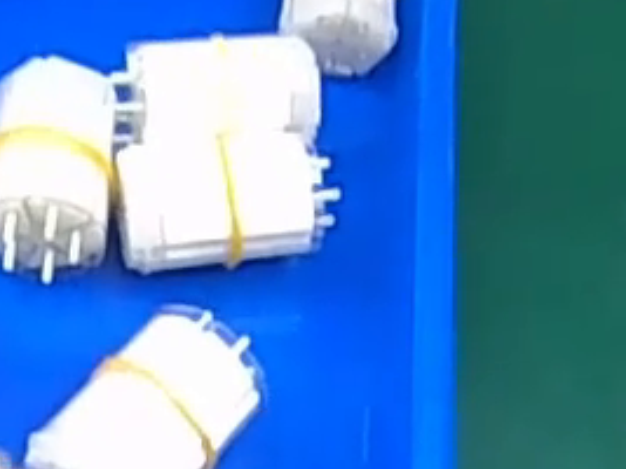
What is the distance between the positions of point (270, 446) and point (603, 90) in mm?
203

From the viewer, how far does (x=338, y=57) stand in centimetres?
48.7

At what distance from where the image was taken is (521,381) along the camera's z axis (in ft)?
1.47

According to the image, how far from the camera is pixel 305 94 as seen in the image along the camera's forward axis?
0.45 m

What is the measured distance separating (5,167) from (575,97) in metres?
0.22

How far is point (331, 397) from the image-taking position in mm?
428

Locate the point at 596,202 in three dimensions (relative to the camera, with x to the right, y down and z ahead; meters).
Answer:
(0.098, -0.011, 0.500)

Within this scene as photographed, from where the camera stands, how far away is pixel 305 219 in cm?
42.5

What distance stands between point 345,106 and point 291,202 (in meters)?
0.07

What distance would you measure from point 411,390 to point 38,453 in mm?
105

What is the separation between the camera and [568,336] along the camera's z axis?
45.9 centimetres

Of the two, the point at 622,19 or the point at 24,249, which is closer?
the point at 24,249

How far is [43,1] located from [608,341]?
0.775ft

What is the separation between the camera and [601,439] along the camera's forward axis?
437 mm

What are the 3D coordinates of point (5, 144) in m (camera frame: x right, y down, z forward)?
(-0.093, -0.027, 0.425)

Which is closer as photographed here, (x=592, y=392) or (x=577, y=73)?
(x=592, y=392)

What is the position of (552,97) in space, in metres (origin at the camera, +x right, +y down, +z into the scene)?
(0.089, -0.051, 0.536)

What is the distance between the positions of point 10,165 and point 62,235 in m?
0.03

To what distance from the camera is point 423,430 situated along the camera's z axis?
1.290ft

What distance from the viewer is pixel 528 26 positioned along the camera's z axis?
557 mm
